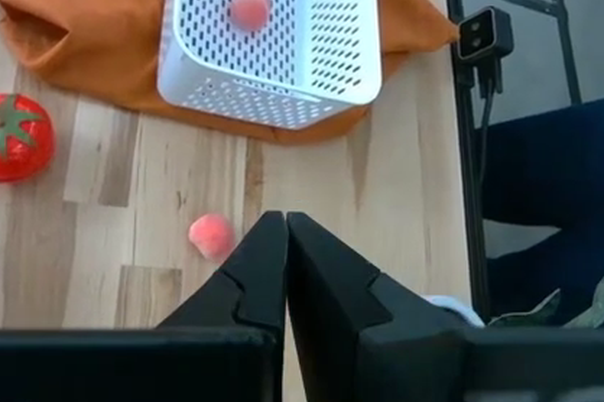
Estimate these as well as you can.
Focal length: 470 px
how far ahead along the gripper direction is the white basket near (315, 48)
314 millimeters

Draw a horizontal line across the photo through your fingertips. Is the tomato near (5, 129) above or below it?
above

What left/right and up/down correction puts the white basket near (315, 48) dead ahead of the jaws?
45 millimeters to the right, 4 millimeters up

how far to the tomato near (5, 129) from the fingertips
225 millimeters

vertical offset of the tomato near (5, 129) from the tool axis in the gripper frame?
24 millimeters down

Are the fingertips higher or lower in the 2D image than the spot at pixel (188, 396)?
higher

